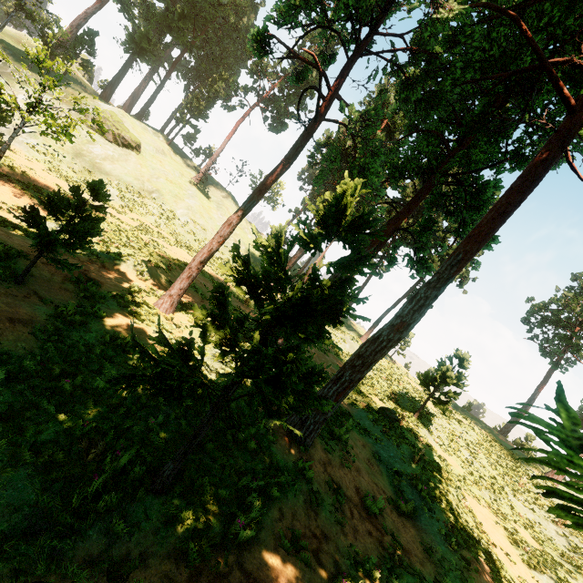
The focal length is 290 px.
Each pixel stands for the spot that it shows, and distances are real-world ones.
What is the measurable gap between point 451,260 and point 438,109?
788 cm

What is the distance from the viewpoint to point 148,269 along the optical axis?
14961 mm

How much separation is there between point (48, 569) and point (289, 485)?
4.91 m

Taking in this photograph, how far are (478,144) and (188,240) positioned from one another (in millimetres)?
29251

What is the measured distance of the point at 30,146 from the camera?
27422 mm

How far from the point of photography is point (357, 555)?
7.13m

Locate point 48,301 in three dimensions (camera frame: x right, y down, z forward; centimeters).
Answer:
(-678, 29, 814)

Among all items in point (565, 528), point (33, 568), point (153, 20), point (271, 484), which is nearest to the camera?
point (33, 568)

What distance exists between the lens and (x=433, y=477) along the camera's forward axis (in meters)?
13.1

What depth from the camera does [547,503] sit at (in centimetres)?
2075

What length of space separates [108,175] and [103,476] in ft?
121

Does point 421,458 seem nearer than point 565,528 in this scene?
Yes

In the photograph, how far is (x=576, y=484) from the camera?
1.08m

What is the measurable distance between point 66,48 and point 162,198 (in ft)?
86.9

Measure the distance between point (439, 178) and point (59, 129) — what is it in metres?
19.7

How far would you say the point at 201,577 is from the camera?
4598 mm

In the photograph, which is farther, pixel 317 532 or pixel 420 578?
pixel 420 578

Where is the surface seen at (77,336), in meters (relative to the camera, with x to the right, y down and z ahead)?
(-5.50, 1.16, 7.50)

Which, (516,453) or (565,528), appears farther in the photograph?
(516,453)

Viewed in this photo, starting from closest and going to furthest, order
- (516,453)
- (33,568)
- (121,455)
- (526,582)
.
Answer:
(33,568)
(121,455)
(526,582)
(516,453)

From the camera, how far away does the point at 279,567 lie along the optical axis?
5520 millimetres

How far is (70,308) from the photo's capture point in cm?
786

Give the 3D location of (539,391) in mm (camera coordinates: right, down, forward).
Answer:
(31534, 12672, 37031)
